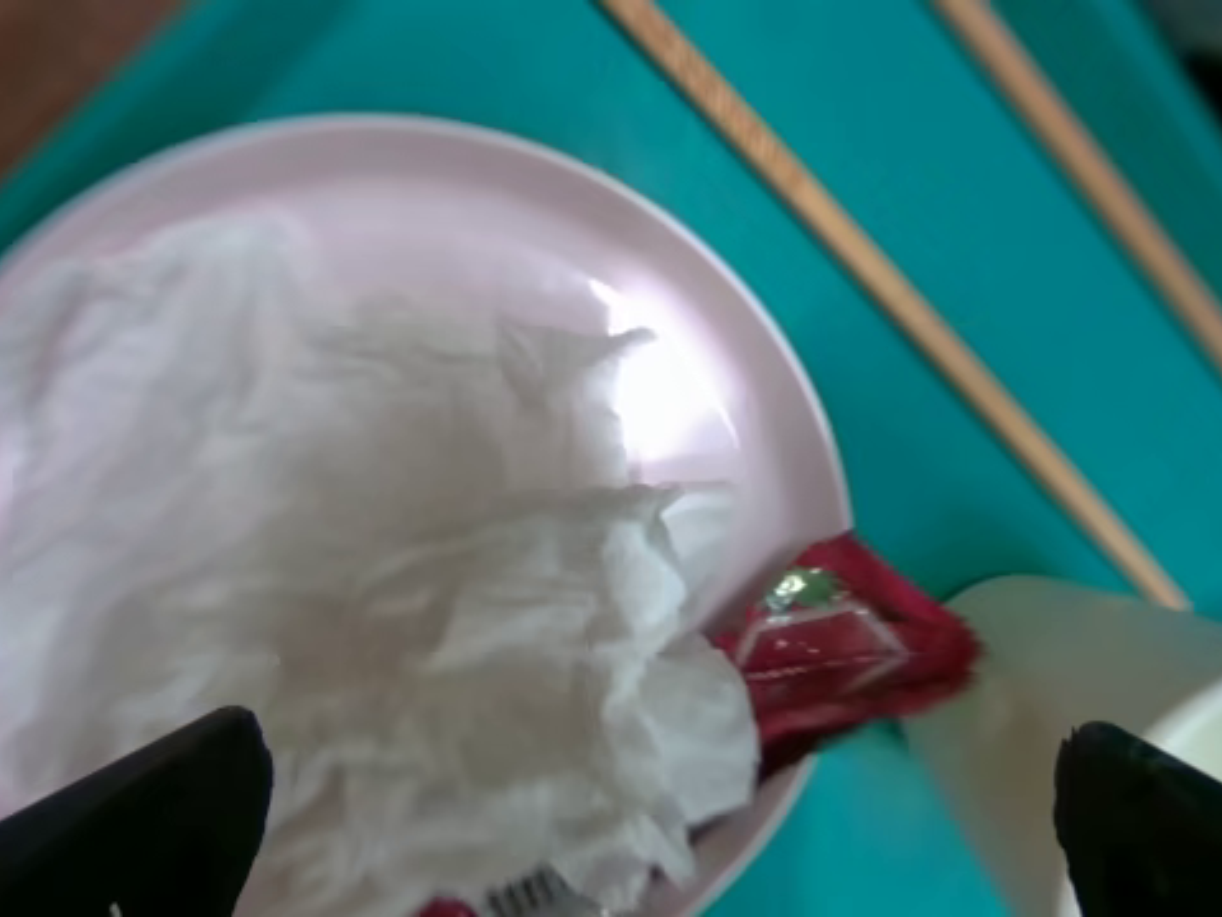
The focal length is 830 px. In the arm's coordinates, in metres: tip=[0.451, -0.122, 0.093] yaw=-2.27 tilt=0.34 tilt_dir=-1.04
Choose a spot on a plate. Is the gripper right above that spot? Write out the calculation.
Plate: at (456, 217)
Spot straight below the gripper: (627, 617)
Error right in the picture ≈ -0.032 m
Error up in the picture ≈ 0.072 m
Picture right, in the arm's axes = (cos(yaw), sin(yaw)) = (cos(-2.27), sin(-2.27)) = (-0.644, -0.765)
Picture up, in the arm's axes = (-sin(yaw), cos(yaw)) = (0.765, -0.644)
Move = error right × picture right + error up × picture up = -0.032 × (-0.644, -0.765) + 0.072 × (0.765, -0.644) = (0.076, -0.022) m
New position = tip + move = (0.451, -0.122) + (0.076, -0.022) = (0.527, -0.144) m
Length of the move = √(0.076² + (-0.022)²) = 0.079 m
Lined up (within 0.02 m)? 0.079 ≥ 0.02, so no
